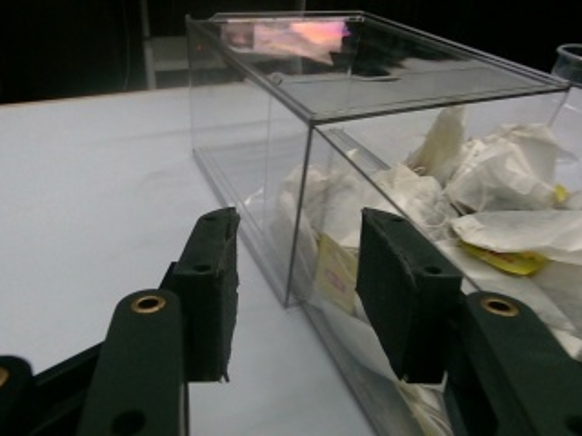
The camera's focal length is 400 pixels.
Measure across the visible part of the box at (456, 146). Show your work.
Real size ≈ 19.0 cm
Edges: (257, 262), (566, 84)
Size in the image = √((566 - 257)² + (262 - 84)²) = 357 px
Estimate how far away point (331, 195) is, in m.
0.16
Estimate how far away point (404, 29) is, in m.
0.29
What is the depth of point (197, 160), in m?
0.34
